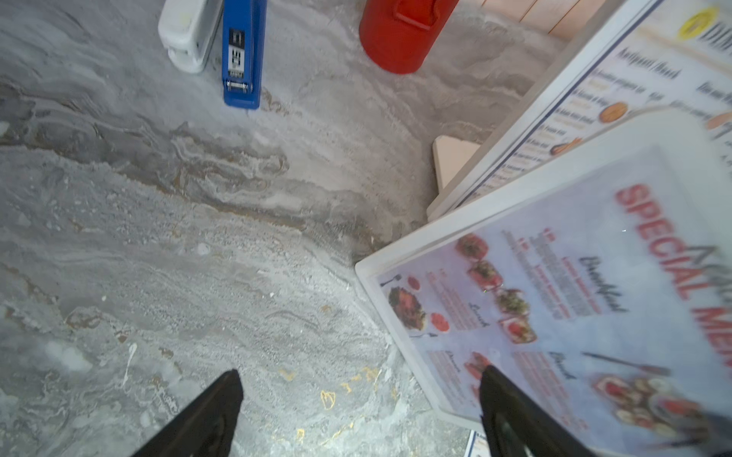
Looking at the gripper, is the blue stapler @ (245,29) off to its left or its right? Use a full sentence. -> In this image, the blue stapler @ (245,29) sits on the gripper's left.
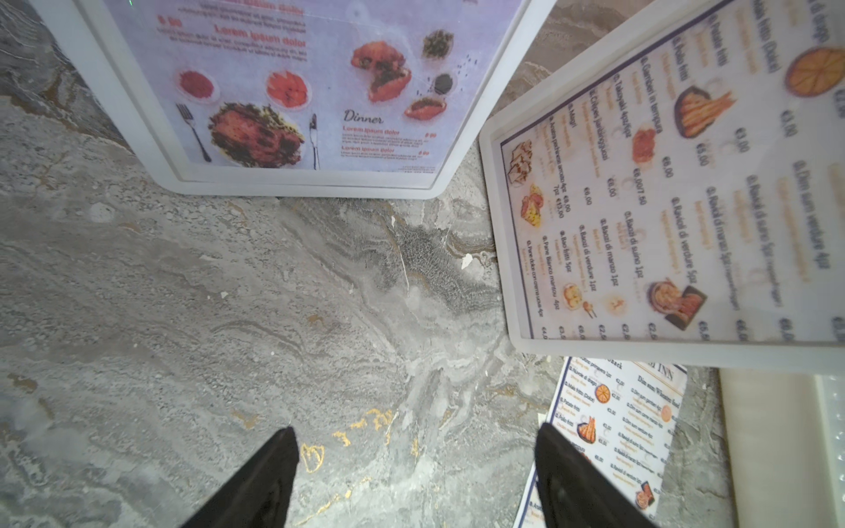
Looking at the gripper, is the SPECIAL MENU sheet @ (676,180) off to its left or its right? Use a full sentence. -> In this image, the SPECIAL MENU sheet @ (676,180) sits on the gripper's right.
